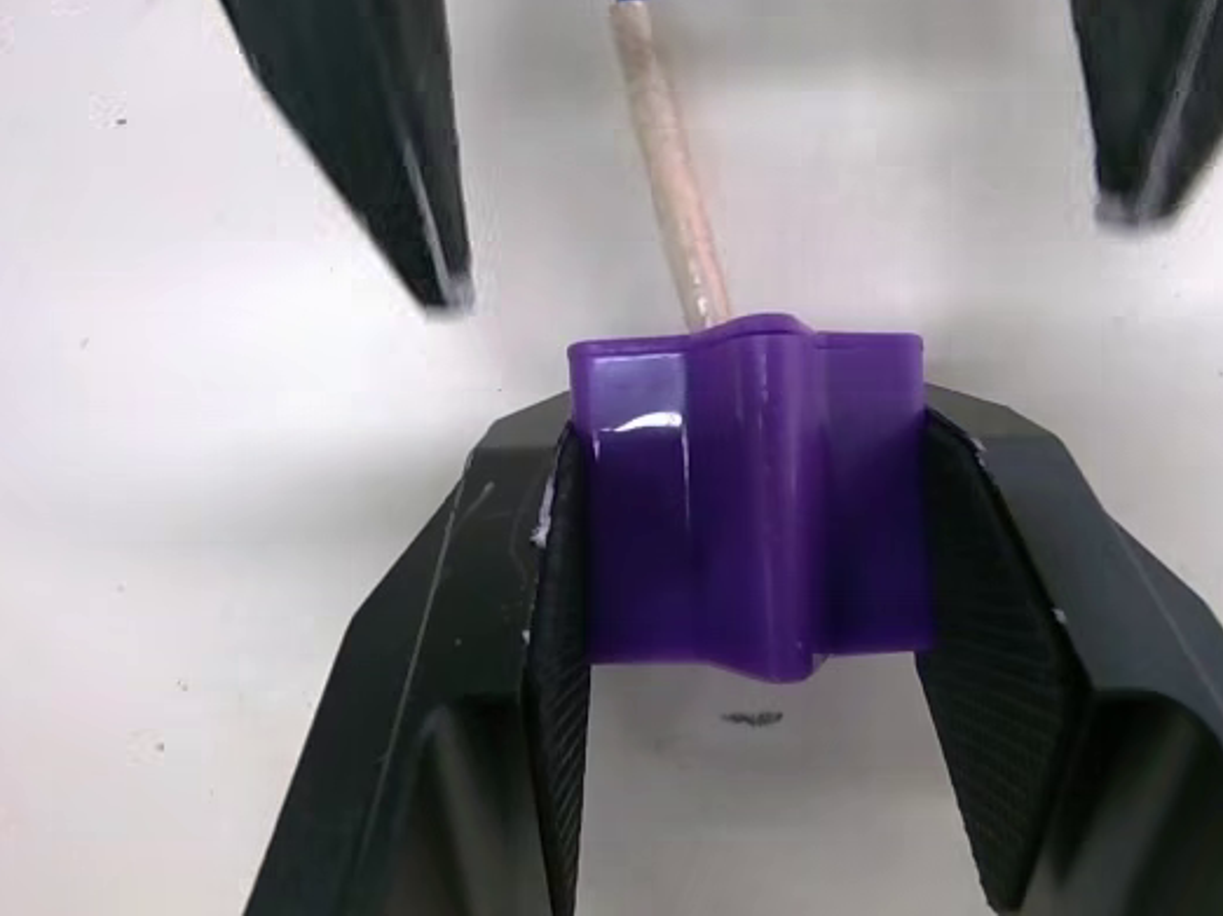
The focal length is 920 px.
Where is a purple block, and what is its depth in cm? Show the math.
Position in the image: (748, 493)
Opposite edges: (743, 318), (766, 680)
Size in the image = √((766 - 743)² + (680 - 318)²) = 363 px
Physical size ≈ 3.0 cm
Distance from the camera = focal length × physical size / size in the image = 920 × 3.0 / 363 = 7.6 cm
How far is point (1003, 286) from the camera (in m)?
0.102
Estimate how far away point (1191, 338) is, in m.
0.101
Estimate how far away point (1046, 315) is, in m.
0.101
